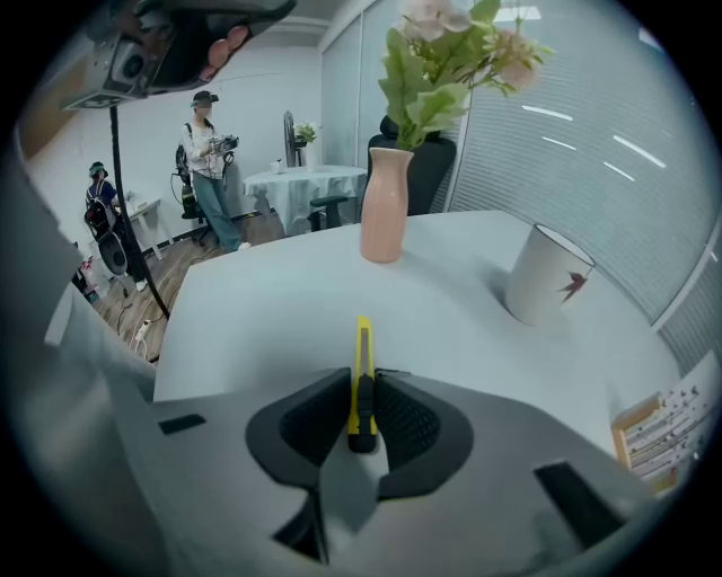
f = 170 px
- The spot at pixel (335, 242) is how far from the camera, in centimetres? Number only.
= 25.9
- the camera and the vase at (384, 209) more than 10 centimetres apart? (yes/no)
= yes
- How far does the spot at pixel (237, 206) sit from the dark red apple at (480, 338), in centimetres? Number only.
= can't see any dark red apple
